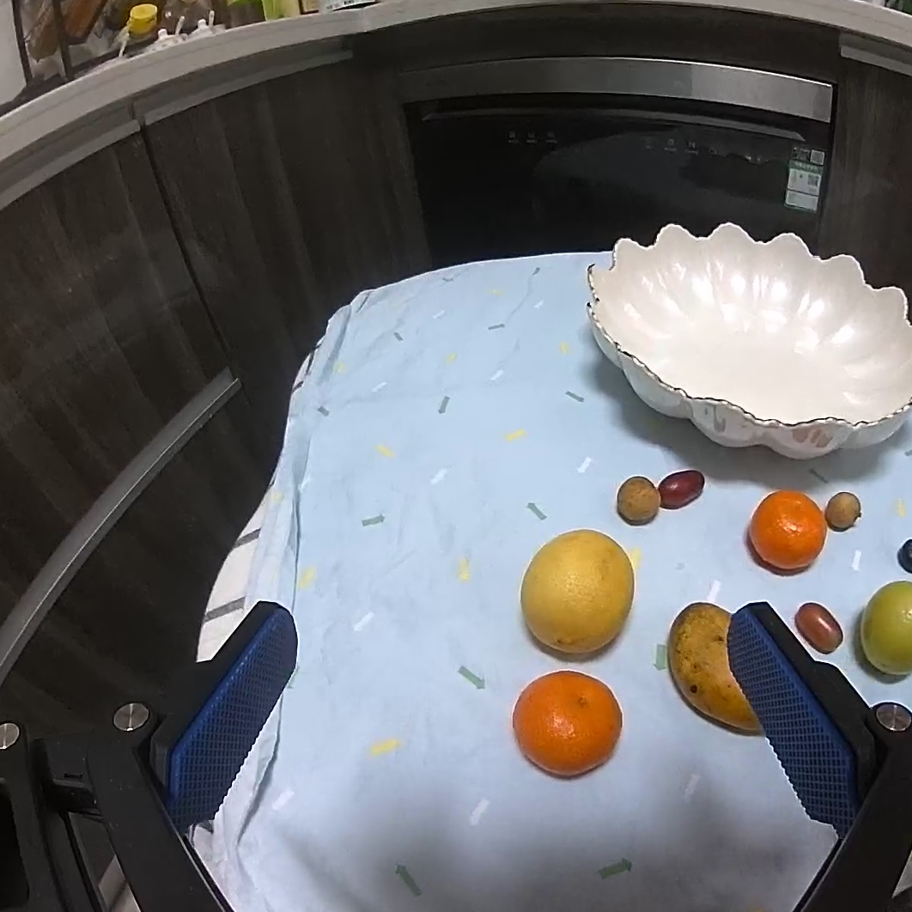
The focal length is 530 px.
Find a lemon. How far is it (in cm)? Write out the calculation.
Location: (577, 583)
Opposite edges: (577, 531), (577, 653)
Span in the image = 653 − 531 = 122 px
Real span ≈ 5.7 cm
Depth = focal length × real span ÷ span in the image = 530 × 5.7 ÷ 122 = 24.8 cm
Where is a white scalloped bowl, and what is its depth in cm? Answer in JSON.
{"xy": [763, 343], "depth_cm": 41.6}
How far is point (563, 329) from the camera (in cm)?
45.8
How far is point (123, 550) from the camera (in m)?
0.47
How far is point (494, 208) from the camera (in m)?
0.73
